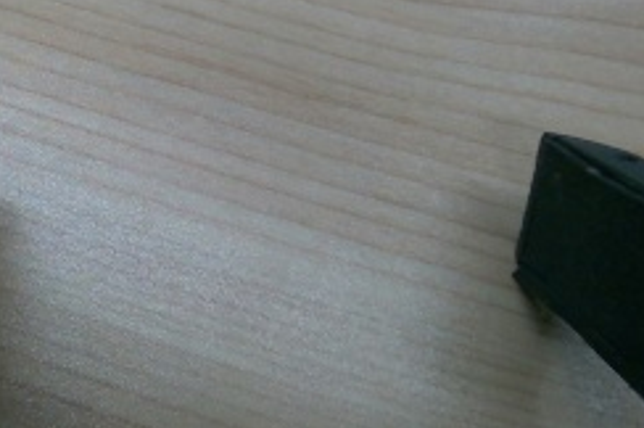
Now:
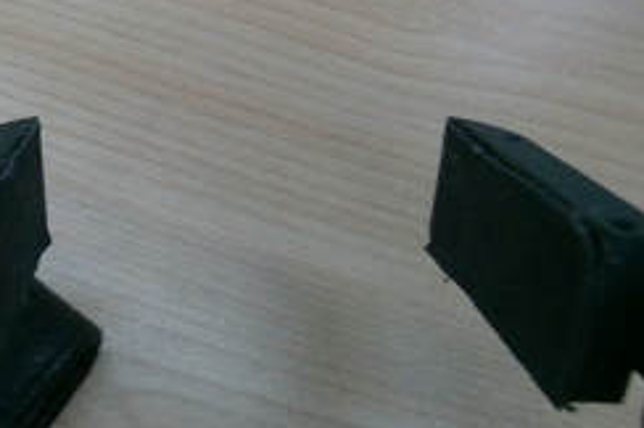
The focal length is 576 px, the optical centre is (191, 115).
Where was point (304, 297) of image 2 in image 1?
[273, 341]
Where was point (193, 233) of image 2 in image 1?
[115, 251]
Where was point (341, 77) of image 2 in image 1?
[335, 10]
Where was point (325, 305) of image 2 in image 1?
[304, 352]
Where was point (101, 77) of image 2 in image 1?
out of view
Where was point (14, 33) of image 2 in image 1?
out of view
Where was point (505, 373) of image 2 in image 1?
out of view
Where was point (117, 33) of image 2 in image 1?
out of view
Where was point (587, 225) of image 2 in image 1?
on the gripper
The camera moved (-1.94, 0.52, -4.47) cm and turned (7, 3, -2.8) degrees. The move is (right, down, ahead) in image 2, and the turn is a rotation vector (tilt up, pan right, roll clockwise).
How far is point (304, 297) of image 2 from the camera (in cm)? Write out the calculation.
Same point in image 1: (273, 341)
Lens distortion: small
Corrected for the turn = (273, 341) rotated by (-7, -3, 2.8) degrees = (233, 428)
Parallax in y = 428 - 297 = 131 px
Pixels from centre = 428 - 115 = 313 px
Depth = (focal length * move down - pixels from centre * move ahead) / parallax = (576 * 0.52 - 313 * (-4.47)) / 131 = (299.52 - (-1399.11)) / 131 = 1698.63 / 131 = 13.0 cm
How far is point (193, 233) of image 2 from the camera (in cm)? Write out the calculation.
Same point in image 1: (115, 251)
Lens distortion: small
Corrected for the turn = (115, 251) rotated by (-7, -3, 2.8) degrees = (72, 325)
Parallax in x = 72 - 193 = -121 px
Pixels from centre = 72 - 191 = -119 px
Depth = (focal length * move right - pixels from centre * move ahead) / parallax = (576 * (-1.94) - (-119) * (-4.47)) / (-121) = (-1117.44 - 531.93) / (-121) = -1649.37 / (-121) = 13.6 cm
